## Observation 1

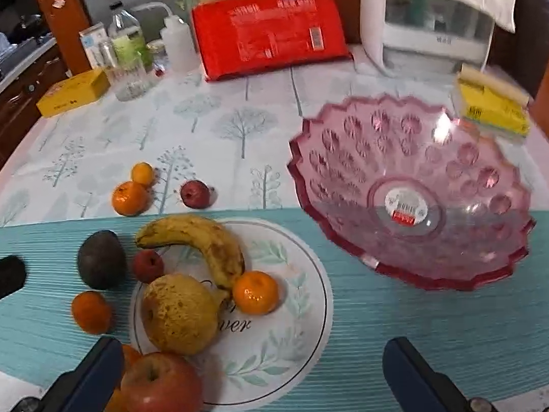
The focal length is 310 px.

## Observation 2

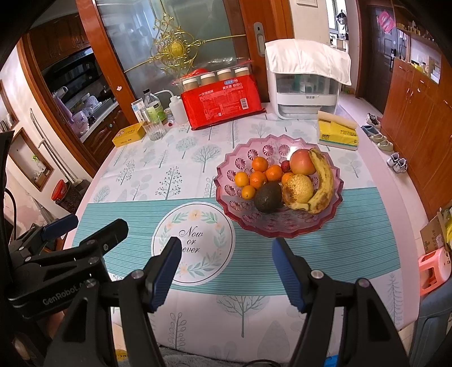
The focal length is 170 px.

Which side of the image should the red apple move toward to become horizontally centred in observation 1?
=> right
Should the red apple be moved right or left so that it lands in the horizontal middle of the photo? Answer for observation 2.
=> left
